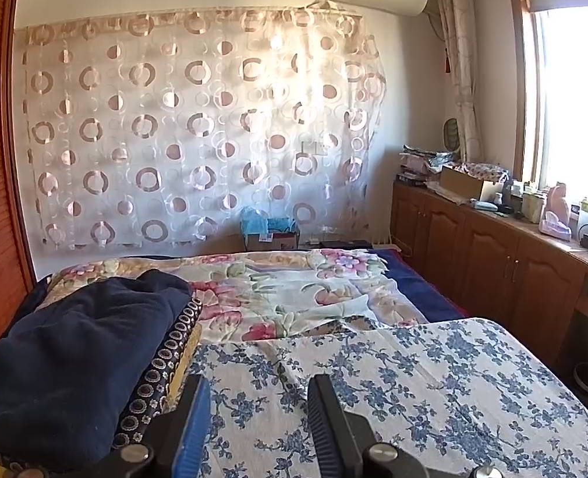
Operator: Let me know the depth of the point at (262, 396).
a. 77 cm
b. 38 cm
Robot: b. 38 cm
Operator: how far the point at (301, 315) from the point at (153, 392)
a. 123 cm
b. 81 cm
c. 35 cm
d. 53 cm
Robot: b. 81 cm
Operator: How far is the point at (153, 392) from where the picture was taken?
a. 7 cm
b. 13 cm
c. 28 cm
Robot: c. 28 cm
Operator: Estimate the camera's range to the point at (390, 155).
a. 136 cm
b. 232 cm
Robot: b. 232 cm
